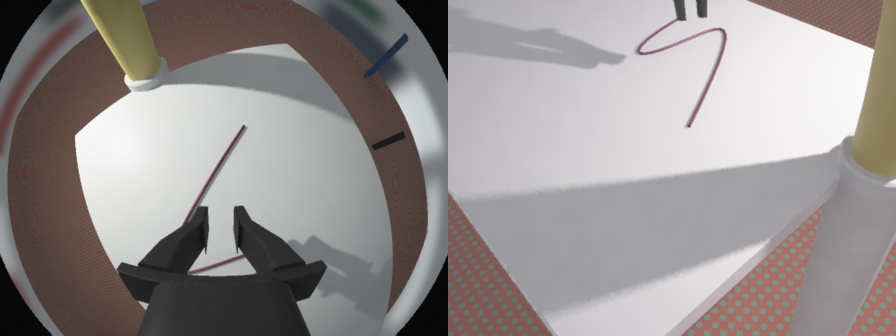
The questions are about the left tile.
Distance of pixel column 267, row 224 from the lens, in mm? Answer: 191 mm.
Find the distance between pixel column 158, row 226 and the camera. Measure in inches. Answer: 7.2 in.
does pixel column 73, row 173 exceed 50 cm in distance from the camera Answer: Yes.
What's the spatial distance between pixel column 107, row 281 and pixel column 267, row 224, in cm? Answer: 143.9 cm.
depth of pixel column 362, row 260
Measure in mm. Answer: 180 mm.
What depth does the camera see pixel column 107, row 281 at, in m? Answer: 0.704 m.
